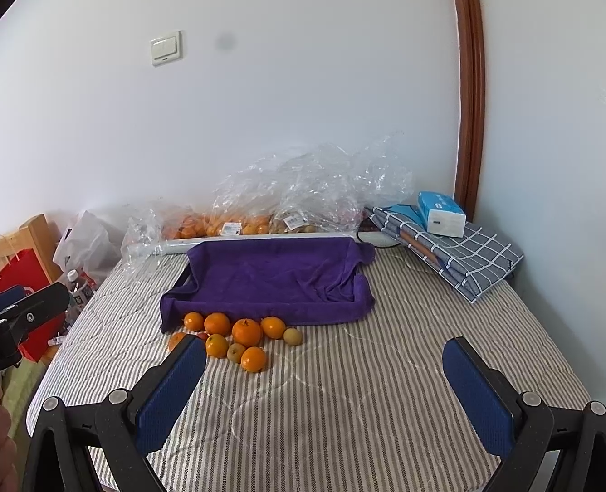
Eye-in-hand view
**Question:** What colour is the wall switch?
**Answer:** White

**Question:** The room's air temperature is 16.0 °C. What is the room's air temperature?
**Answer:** 16.0 °C

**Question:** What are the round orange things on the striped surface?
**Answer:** Orange citrus fruits

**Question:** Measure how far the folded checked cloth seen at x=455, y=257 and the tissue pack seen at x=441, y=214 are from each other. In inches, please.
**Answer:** 5.0

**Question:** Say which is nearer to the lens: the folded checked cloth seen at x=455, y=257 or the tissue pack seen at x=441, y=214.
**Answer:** folded checked cloth

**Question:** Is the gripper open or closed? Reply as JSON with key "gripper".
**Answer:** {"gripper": "open"}

